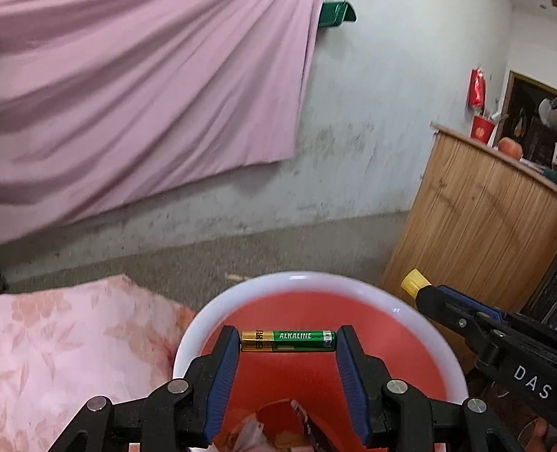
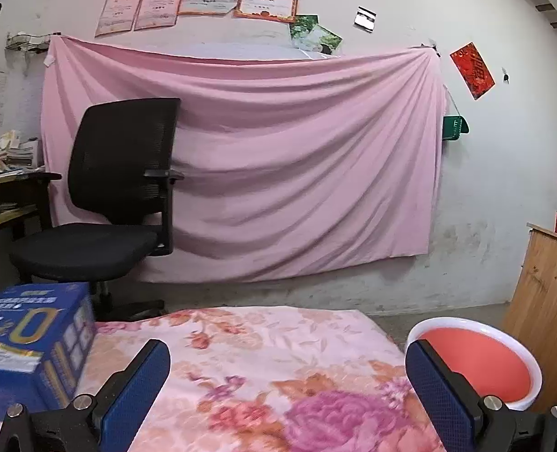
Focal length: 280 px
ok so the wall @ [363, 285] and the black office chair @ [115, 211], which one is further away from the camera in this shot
The wall.
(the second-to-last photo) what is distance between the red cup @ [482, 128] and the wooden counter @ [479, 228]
28.0 cm.
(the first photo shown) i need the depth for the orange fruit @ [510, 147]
52.0 cm.
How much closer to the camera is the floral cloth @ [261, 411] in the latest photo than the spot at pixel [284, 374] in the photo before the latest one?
16.7 cm.
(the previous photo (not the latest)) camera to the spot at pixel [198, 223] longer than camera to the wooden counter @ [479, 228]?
Yes.
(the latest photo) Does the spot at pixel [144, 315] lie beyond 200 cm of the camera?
No.
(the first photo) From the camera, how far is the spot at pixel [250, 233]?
135.1 cm.
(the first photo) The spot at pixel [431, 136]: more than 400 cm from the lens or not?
No.
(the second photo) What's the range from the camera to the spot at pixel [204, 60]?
96.2 cm.
